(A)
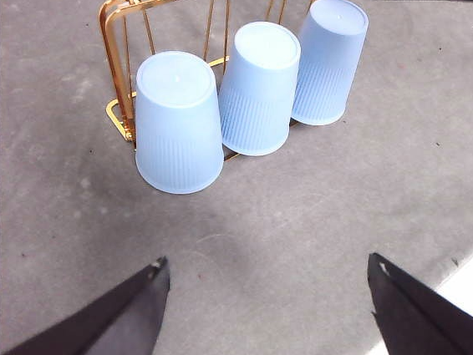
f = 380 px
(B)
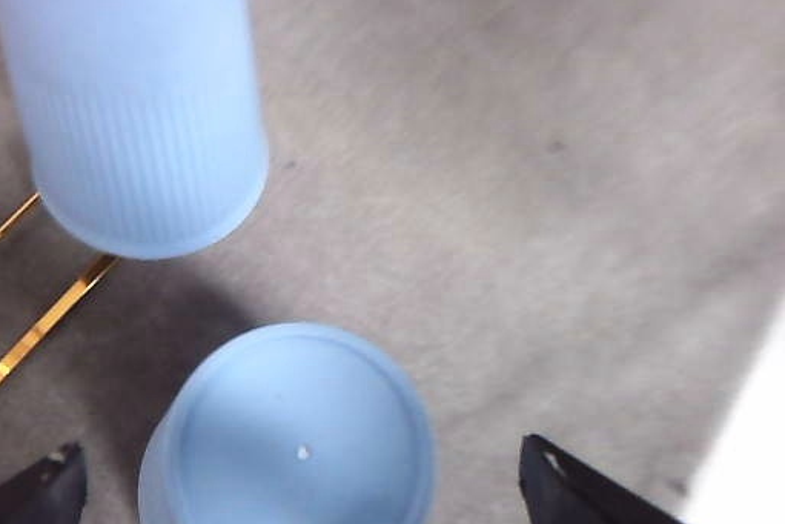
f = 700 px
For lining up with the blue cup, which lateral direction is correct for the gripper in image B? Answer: left
